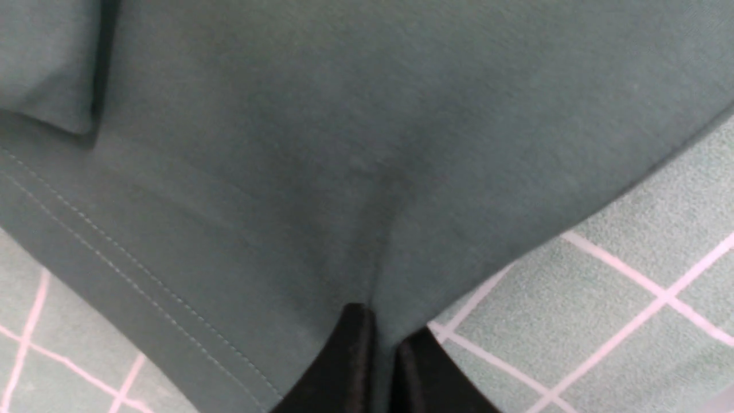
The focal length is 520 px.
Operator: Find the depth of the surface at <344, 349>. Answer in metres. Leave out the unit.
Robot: 0.093
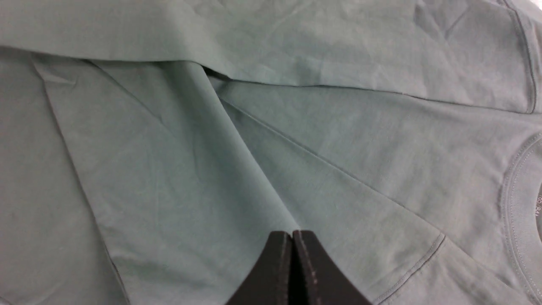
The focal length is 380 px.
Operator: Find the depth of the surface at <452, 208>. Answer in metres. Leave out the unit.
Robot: 0.300
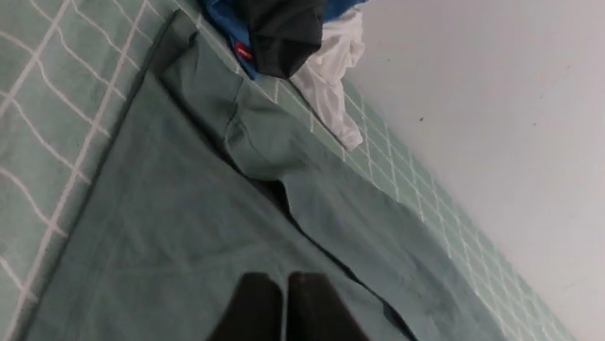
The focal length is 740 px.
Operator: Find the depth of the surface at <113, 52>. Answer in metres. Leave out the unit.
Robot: 0.440
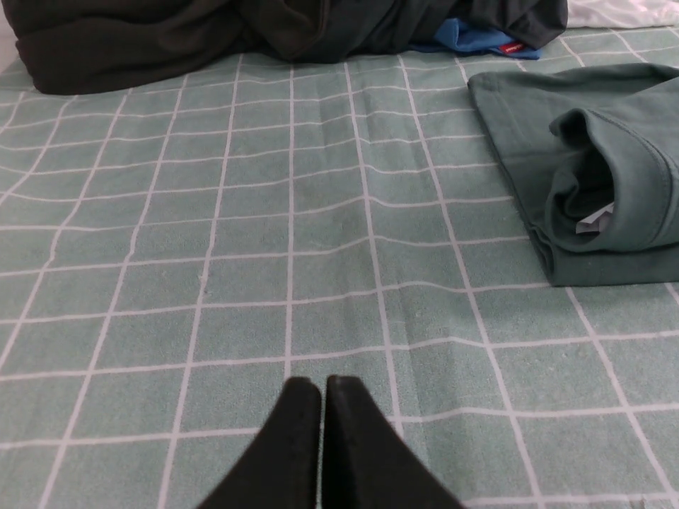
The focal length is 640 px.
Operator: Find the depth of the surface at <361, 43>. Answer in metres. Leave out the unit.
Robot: 0.566
